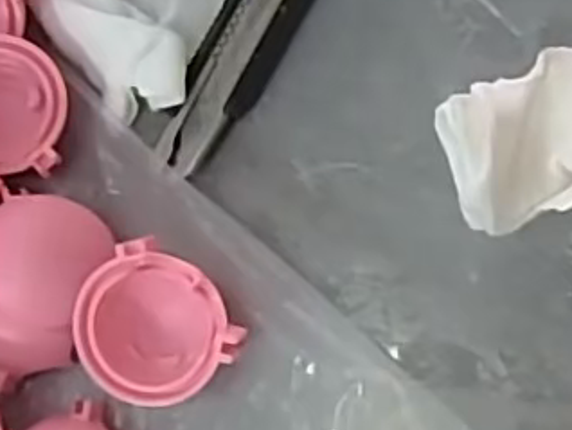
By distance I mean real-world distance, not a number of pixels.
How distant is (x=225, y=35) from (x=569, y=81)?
75mm

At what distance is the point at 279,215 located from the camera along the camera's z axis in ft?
0.707

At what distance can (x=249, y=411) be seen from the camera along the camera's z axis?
0.675ft

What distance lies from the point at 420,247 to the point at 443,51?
0.043m

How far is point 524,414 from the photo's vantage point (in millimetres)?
193

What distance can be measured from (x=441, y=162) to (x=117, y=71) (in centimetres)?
7.1

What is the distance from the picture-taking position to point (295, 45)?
0.223 meters

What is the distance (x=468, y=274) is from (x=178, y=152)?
0.067 m

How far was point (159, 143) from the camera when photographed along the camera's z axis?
8.58 inches

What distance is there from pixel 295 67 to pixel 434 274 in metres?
0.055

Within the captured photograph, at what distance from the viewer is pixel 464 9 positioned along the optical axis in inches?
8.50

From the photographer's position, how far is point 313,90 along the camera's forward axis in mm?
220

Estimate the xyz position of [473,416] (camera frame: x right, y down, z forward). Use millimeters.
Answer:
(37, 40, 195)

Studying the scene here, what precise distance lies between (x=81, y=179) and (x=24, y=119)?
17mm

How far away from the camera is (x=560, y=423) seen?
191 mm

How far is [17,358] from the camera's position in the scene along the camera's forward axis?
0.212 metres

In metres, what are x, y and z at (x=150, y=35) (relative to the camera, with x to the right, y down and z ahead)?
(-0.028, -0.038, 0.216)

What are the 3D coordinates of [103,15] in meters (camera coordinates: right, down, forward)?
(-0.038, -0.042, 0.221)
